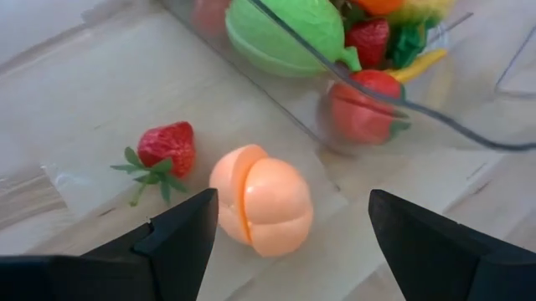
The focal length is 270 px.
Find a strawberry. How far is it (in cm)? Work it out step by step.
Location: (164, 158)
Edges: (144, 133), (172, 187)
Size in pixels = √((172 − 144)² + (187 − 133)²) = 61 px
Physical size ≈ 3.3 cm
Distance from the camera = focal length × physical size / size in pixels = 270 × 3.3 / 61 = 14.6 cm
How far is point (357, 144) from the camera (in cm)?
19.2
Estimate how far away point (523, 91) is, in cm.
22.5
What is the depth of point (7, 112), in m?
0.155
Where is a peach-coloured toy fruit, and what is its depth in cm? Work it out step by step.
Location: (261, 185)
Edges: (212, 171), (308, 230)
Size in pixels = √((308 − 212)² + (230 − 171)²) = 113 px
Physical size ≈ 5.9 cm
Distance from the camera = focal length × physical size / size in pixels = 270 × 5.9 / 113 = 14.1 cm
